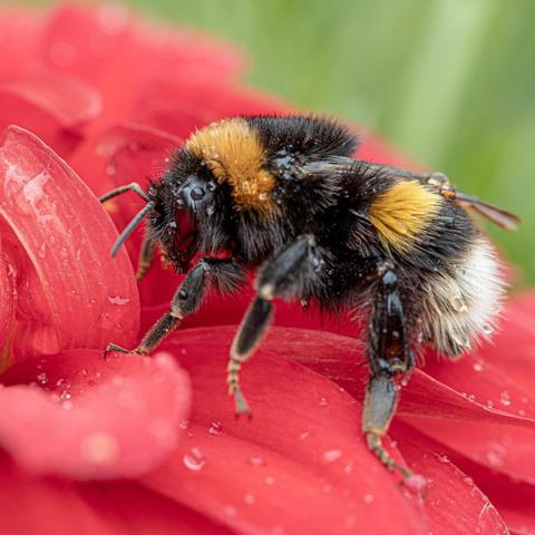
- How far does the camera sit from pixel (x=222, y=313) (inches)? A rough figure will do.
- 3 inches
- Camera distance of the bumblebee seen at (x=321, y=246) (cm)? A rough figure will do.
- 7 centimeters
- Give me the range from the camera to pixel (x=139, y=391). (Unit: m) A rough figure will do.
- 0.06 meters
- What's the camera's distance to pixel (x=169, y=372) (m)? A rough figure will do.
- 0.06 meters
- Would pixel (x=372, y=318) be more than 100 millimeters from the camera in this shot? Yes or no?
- No
